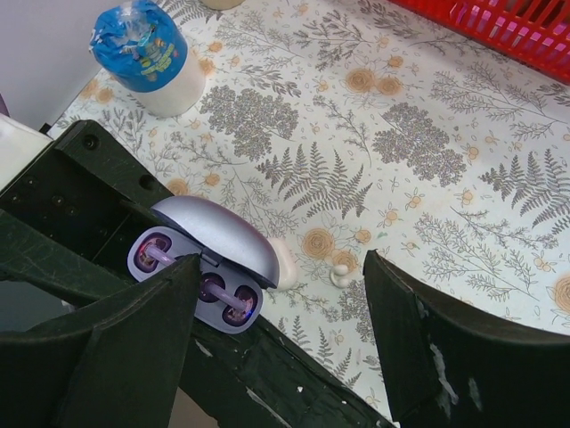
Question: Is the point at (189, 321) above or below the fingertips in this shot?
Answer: below

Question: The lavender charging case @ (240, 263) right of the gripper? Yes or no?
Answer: no

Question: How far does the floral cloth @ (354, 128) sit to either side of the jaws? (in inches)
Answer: right 3.7 inches

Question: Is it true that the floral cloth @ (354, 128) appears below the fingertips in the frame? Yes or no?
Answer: no

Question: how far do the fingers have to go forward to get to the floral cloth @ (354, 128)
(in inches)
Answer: 12.4 inches

